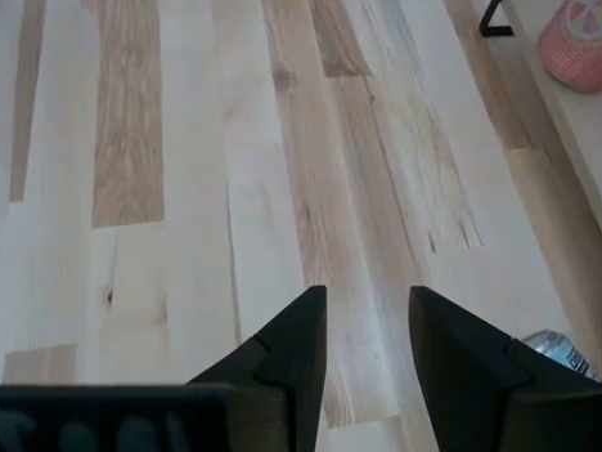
**Question:** Could you estimate how far the Spindrift can at (598, 35) is from the fingertips of the gripper? Give it in m. A rough figure will do.
**Answer:** About 0.27 m.

